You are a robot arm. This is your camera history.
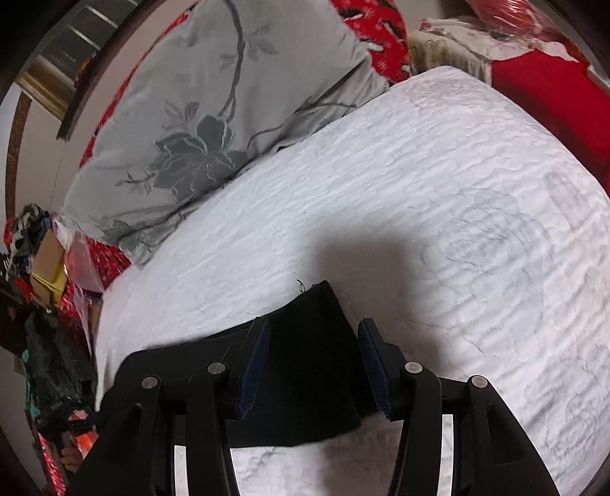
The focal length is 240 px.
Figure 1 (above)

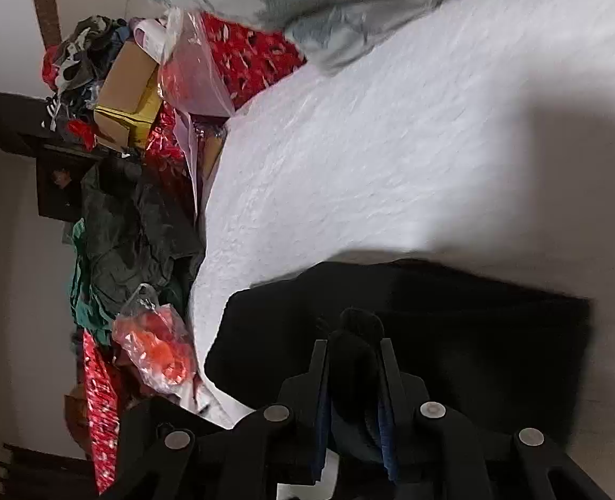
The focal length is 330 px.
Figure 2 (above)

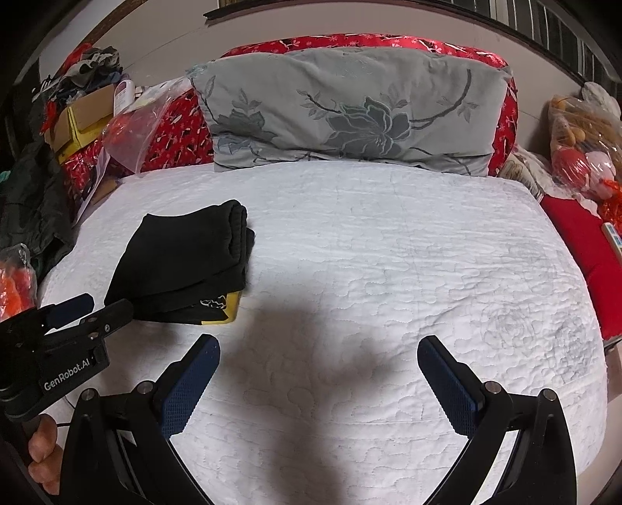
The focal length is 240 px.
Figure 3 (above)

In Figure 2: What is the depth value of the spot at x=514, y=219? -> around 146 mm
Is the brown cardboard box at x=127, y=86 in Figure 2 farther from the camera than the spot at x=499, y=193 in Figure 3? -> yes
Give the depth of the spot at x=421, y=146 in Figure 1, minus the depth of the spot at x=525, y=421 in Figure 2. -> 75 mm
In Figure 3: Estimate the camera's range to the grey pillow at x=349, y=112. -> around 364 mm
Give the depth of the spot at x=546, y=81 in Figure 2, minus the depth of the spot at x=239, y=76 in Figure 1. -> -60 mm
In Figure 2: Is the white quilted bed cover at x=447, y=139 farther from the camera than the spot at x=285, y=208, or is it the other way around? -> the spot at x=285, y=208
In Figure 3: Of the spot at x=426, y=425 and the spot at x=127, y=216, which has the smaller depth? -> the spot at x=426, y=425
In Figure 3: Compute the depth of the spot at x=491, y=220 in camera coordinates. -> around 303 mm
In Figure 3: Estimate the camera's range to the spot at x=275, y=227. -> around 307 mm
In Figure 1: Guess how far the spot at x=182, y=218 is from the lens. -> around 398 mm
